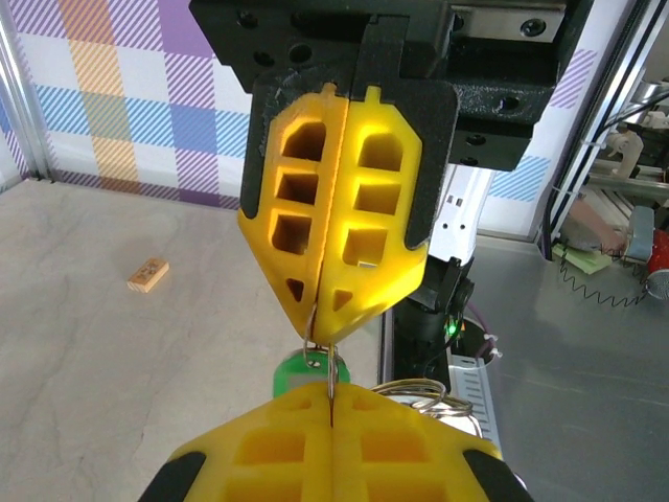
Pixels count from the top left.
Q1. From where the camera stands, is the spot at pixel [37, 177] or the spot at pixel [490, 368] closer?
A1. The spot at pixel [490, 368] is nearer the lens.

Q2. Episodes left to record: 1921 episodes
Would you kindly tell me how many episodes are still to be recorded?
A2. 1921 episodes

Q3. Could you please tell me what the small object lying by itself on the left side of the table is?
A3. A small wooden block

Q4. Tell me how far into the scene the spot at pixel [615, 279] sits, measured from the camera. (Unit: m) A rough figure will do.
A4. It's about 0.72 m away.

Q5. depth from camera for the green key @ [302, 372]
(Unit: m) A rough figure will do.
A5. That's 0.11 m.

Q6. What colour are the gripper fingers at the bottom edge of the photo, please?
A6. The gripper fingers are yellow.

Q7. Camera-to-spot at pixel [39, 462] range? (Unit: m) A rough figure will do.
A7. Looks like 0.38 m.

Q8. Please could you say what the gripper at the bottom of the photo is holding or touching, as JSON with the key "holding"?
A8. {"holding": "a thin metal piece, like a ring or wire"}

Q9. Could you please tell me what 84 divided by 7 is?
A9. 12

